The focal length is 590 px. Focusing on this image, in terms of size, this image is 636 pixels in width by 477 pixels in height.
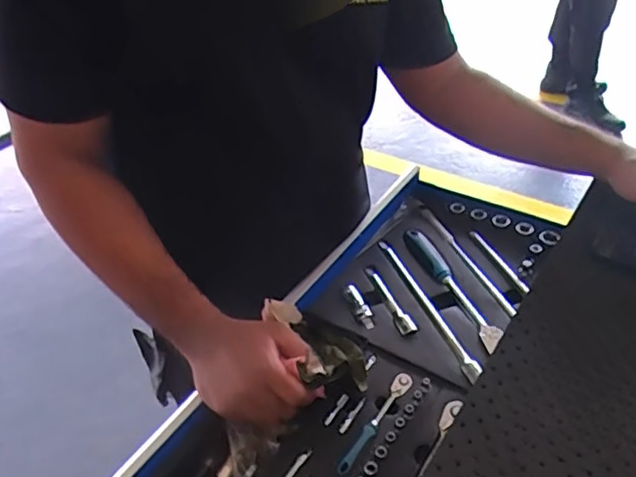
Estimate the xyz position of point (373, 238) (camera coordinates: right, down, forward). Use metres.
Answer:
(0.075, -0.001, 0.799)

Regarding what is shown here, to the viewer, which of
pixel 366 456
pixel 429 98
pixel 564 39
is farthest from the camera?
pixel 564 39

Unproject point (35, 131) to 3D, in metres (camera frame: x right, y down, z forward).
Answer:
(-0.282, -0.107, 0.594)

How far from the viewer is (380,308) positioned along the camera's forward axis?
71.3 cm

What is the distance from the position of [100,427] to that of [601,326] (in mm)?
1627

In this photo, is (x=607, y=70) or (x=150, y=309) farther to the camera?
(x=607, y=70)

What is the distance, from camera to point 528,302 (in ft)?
1.970

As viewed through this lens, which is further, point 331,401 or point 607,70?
point 607,70

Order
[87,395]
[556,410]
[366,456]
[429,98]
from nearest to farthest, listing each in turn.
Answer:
[556,410]
[366,456]
[429,98]
[87,395]

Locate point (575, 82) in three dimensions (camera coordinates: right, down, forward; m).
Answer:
(1.065, -0.646, 2.462)

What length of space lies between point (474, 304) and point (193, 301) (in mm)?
328

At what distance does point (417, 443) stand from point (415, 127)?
2087 millimetres

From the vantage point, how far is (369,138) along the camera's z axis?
2459 mm

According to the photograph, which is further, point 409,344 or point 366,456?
point 409,344

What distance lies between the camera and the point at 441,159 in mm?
2406

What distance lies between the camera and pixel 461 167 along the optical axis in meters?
2.366

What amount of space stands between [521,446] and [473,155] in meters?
2.067

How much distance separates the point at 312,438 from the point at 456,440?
166 millimetres

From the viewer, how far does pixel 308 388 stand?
0.560 m

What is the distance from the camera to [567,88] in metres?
2.503

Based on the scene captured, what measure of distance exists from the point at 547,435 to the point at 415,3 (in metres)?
0.475

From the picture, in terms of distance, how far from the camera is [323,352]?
0.666m

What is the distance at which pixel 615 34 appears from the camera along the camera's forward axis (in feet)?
7.751
